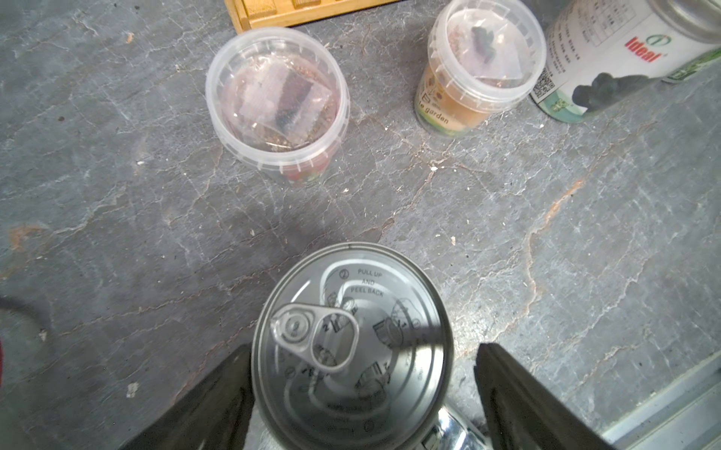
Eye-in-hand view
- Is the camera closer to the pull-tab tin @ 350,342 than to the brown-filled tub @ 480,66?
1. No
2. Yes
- 2.
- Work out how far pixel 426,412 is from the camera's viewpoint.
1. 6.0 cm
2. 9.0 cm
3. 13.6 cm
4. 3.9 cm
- 2.
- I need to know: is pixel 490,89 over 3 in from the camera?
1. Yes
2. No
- 1.
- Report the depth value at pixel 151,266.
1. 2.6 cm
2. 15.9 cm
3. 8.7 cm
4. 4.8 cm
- 2.
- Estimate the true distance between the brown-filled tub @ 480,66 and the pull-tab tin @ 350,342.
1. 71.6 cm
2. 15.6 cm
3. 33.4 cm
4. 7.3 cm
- 2.
